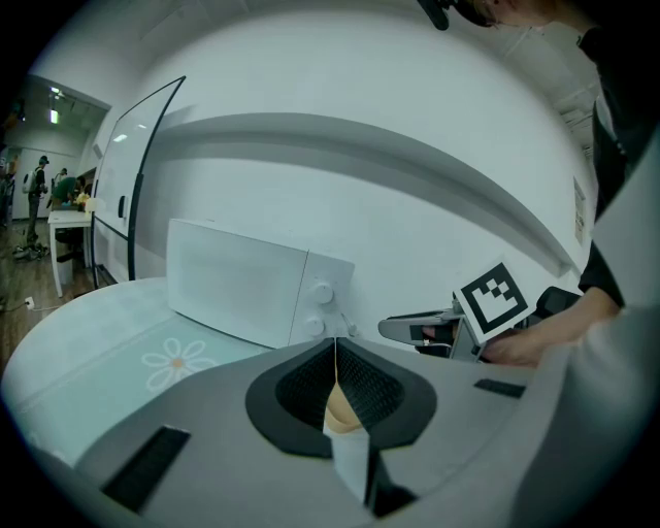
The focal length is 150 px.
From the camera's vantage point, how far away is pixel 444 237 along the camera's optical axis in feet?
2.050

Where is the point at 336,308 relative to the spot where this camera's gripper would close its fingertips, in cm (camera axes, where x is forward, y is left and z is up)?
(20.0, -0.2, -4.0)

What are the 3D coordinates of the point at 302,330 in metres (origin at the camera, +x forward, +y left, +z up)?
(0.315, 0.063, -0.144)

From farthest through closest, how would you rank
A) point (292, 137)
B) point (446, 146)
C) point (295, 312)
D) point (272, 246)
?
point (292, 137)
point (446, 146)
point (295, 312)
point (272, 246)

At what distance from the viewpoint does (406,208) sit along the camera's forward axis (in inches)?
24.42

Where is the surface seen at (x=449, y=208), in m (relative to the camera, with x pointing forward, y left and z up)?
(0.604, -0.545, 0.254)

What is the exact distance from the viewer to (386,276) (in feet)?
2.201

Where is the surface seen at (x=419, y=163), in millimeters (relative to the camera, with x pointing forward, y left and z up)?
(571, -388, 445)

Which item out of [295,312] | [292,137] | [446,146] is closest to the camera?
[295,312]

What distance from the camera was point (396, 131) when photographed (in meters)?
0.431

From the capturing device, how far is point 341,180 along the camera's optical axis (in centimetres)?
62.2

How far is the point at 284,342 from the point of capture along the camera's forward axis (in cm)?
32.0

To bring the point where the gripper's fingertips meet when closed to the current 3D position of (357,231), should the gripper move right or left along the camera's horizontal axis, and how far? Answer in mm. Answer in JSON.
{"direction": "right", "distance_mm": 100}

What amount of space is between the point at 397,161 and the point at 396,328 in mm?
702

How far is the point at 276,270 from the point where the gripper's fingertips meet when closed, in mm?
218

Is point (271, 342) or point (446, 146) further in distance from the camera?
point (446, 146)

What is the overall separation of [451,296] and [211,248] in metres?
0.955

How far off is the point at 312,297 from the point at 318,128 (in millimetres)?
661

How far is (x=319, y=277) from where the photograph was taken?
296mm

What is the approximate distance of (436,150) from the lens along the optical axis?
43.8cm

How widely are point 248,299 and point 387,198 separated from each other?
63.2 centimetres

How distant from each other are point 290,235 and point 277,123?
0.507 metres

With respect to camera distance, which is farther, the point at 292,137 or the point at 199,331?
the point at 292,137

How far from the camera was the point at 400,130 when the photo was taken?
0.429 meters

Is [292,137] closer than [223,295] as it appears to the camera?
No

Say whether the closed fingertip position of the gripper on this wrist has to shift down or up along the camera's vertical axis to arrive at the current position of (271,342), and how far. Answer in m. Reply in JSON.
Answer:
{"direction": "down", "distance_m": 0.129}

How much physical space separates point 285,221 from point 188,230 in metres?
0.426
